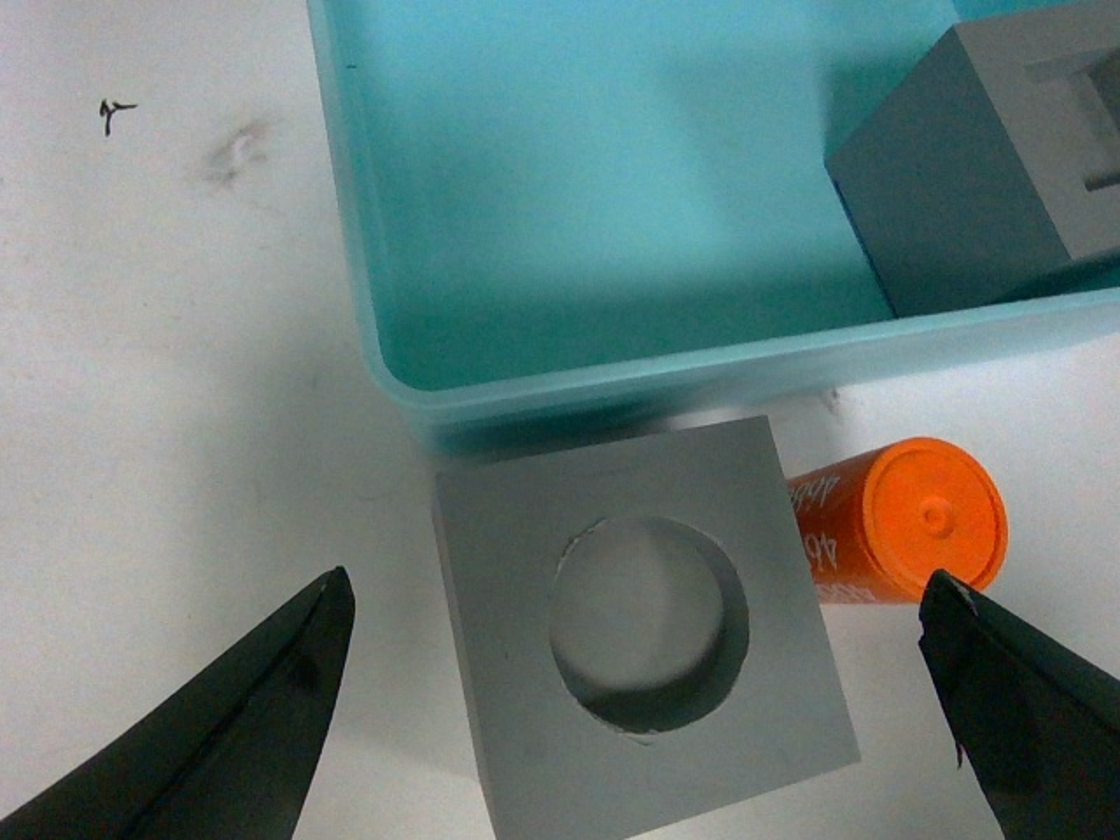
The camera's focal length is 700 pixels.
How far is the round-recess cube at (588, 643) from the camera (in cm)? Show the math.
Physical size ≈ 8.8 cm
Opposite edges: (460, 668), (817, 601)
Size in the image = √((817 - 460)² + (668 - 601)²) = 363 px
Distance = focal length · physical size / size in the image = 700 · 8.8 / 363 = 17.0 cm
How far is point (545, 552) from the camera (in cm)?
16.4
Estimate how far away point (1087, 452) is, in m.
0.293
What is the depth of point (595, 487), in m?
0.171
